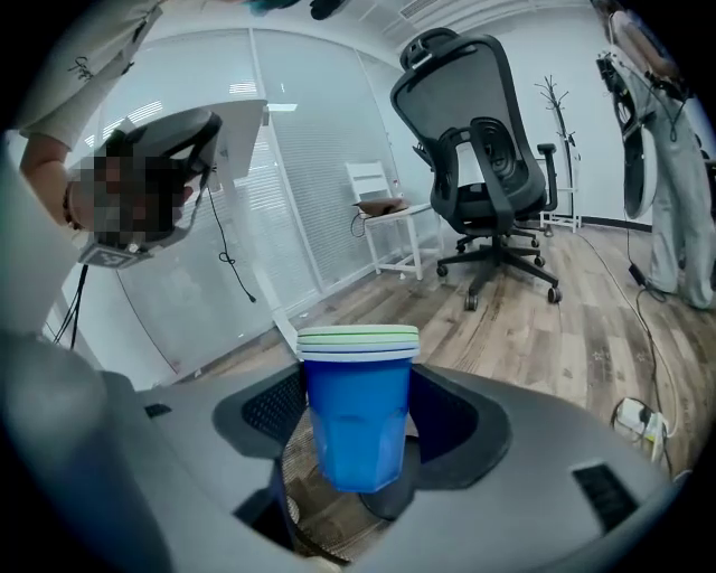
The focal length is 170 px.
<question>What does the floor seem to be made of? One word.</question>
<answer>Wood</answer>
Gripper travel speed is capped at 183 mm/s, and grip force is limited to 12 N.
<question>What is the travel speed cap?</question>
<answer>183 mm/s</answer>
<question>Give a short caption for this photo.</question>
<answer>Gripper holding stacked cups in an office</answer>
<question>The spot at pixel (x=241, y=190) and the blue cups seen at (x=358, y=415): which of them is farther from the lens?</question>
<answer>spot at pixel (x=241, y=190)</answer>
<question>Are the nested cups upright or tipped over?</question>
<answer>The nested cups are upright.</answer>
